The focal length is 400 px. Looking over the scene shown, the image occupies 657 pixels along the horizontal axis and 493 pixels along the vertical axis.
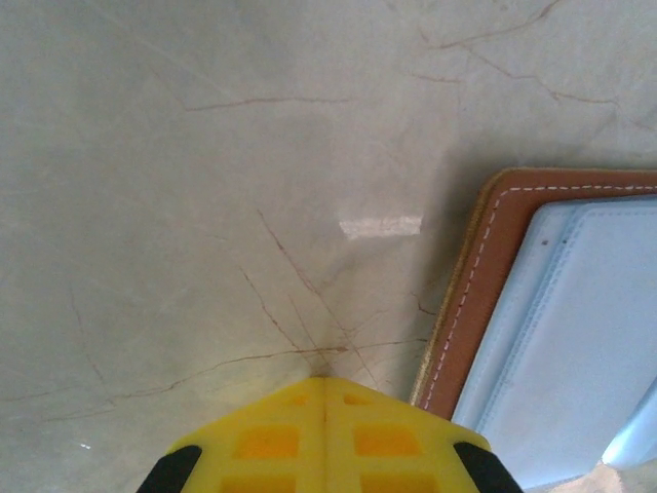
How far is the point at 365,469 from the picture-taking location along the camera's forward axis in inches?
2.27

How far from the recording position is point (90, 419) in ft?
0.26

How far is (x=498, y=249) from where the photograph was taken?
0.08 m

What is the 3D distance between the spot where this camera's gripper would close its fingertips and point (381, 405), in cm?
2.0

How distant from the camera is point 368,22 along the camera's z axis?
2.22 inches

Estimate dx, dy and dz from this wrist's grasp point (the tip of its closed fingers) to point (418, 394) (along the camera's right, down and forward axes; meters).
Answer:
(0.023, 0.001, 0.006)

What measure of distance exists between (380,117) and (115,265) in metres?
0.05

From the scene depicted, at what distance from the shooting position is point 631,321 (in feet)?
0.32

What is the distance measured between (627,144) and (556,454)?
0.10 m

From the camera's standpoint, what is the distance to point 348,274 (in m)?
0.08

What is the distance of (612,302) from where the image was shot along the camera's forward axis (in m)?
0.09

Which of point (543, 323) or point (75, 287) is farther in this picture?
point (543, 323)

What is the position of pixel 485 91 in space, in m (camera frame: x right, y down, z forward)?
(0.027, -0.026, 0.067)

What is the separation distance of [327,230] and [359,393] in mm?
34

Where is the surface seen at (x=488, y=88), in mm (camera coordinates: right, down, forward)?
(28, -26, 67)

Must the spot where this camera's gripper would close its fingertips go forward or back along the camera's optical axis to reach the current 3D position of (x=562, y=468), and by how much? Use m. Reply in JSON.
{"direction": "forward", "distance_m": 0.038}

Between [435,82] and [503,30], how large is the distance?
0.043 ft

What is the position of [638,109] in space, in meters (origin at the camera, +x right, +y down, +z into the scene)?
(0.061, -0.027, 0.077)

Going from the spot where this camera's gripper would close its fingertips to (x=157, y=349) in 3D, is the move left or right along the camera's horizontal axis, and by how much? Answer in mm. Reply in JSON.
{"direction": "left", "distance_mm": 31}

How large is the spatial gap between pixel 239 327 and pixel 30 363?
1.40 inches

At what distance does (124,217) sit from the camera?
0.199 feet

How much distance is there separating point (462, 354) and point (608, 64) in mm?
64

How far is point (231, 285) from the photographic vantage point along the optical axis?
72 millimetres

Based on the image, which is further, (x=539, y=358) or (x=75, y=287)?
(x=539, y=358)
